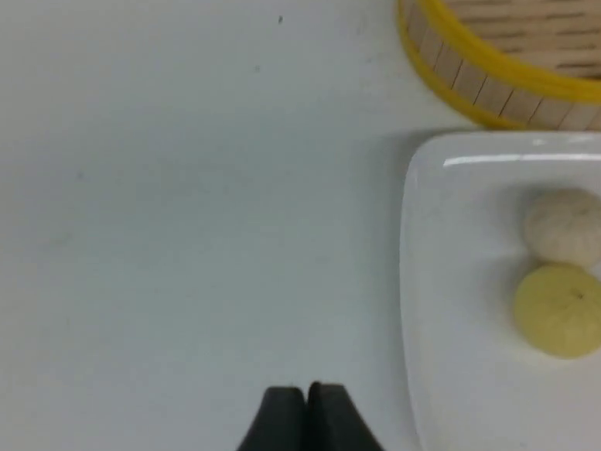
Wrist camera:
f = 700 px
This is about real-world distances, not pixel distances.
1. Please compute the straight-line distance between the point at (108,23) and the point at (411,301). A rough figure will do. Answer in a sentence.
From the point at (108,23) to the point at (411,301) it is 30cm.
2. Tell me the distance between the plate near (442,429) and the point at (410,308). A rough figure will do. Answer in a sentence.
The real-world distance between the plate near (442,429) and the point at (410,308) is approximately 7cm.
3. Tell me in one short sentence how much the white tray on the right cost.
I can't tell the tray's price from a photo.
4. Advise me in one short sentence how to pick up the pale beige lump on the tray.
Grip it gently around its sides and lift it straight up, taking care not to knock the round item touching it.
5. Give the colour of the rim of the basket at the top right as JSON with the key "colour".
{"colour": "yellow"}
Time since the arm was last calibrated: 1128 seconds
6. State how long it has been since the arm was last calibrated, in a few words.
1128 seconds
